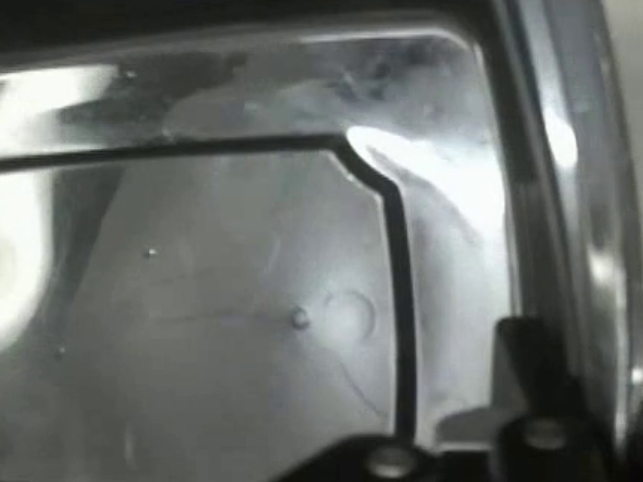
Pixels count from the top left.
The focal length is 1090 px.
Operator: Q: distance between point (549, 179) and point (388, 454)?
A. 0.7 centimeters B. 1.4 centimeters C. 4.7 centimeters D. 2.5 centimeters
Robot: C
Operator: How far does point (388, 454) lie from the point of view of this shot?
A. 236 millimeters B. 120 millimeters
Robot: B
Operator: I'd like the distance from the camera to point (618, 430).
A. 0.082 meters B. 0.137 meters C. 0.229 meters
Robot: B
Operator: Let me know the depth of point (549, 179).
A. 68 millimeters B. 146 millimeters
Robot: B
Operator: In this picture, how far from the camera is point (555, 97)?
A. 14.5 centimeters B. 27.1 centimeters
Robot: A
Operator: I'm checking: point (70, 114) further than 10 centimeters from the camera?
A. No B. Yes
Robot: B
